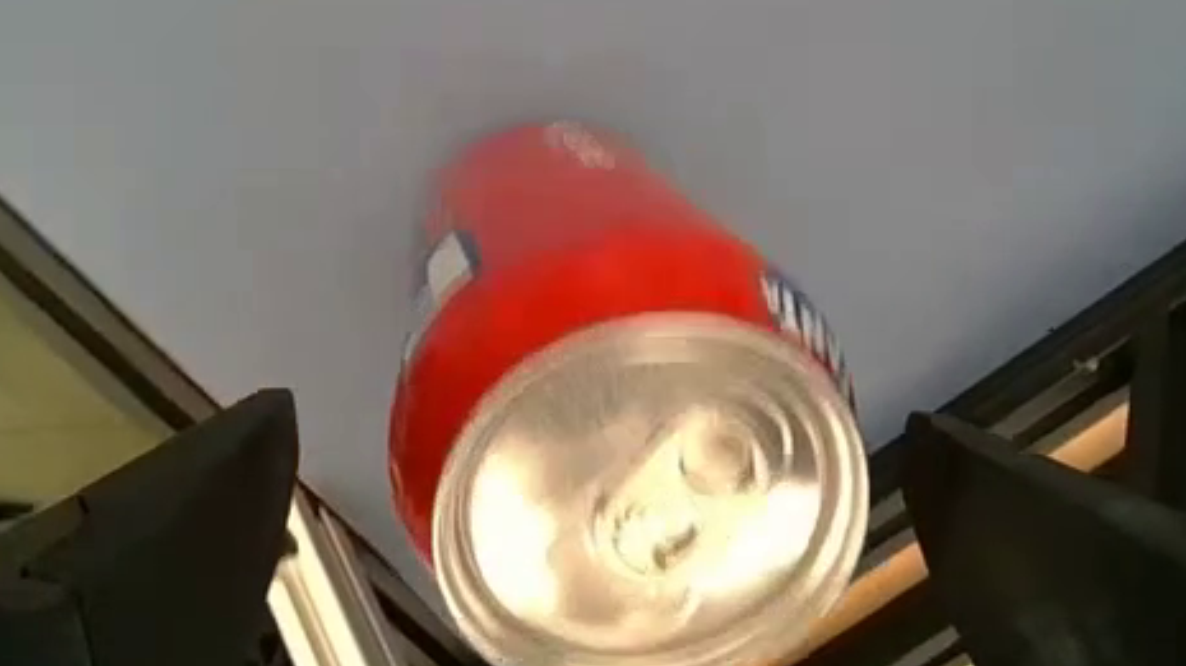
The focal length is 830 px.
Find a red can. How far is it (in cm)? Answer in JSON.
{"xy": [615, 442], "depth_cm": 10.0}
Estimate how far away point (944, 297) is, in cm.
22.7
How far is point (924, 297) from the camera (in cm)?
22.7
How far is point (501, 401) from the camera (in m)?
0.097
